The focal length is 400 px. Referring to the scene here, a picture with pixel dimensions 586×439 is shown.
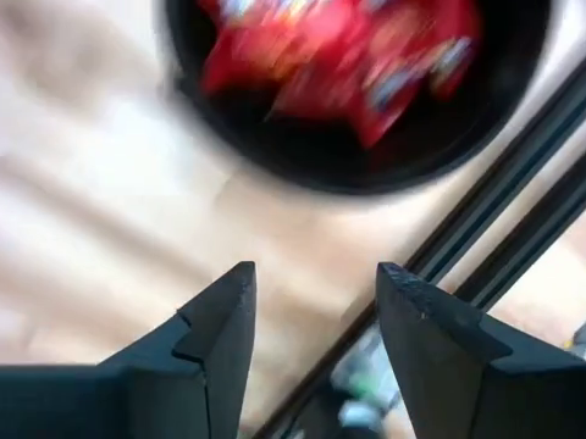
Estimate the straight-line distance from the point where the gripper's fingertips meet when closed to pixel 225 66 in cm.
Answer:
9.8

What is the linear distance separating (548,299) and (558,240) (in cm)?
5.6

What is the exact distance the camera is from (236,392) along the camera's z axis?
0.082 meters

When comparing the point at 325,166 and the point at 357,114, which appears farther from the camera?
the point at 357,114

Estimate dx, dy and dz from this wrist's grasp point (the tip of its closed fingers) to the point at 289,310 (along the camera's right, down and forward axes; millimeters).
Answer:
(-12, 54, 207)

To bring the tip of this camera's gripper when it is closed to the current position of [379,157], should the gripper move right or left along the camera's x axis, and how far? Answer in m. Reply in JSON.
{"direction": "right", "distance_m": 0.032}

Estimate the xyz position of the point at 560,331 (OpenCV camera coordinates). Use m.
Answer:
(0.240, 0.100, 0.356)

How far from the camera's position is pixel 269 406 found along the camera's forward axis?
347 mm

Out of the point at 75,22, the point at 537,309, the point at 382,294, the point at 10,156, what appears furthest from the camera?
the point at 537,309

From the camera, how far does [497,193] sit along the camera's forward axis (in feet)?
0.939

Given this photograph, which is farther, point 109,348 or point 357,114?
point 109,348

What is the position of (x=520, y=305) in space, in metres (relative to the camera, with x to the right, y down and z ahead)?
(0.194, 0.073, 0.339)

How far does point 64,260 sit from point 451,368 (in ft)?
0.934

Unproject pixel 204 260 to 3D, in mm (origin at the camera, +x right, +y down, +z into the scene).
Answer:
(-65, 30, 293)

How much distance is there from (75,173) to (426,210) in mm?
249

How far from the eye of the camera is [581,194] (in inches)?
11.59

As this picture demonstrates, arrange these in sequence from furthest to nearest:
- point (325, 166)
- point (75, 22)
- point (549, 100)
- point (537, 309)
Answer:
point (537, 309) → point (549, 100) → point (75, 22) → point (325, 166)

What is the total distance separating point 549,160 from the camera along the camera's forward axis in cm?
28.2

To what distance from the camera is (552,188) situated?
300 millimetres

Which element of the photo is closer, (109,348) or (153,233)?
(153,233)

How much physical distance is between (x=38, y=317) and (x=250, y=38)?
261 millimetres

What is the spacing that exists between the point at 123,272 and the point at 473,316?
267mm

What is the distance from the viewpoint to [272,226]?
0.290 metres

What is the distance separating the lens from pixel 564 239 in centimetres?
32.1

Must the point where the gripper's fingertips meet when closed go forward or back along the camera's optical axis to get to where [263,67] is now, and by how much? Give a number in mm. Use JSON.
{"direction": "forward", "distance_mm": 61}

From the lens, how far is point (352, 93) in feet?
0.642

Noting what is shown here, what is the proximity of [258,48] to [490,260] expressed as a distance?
0.814 ft
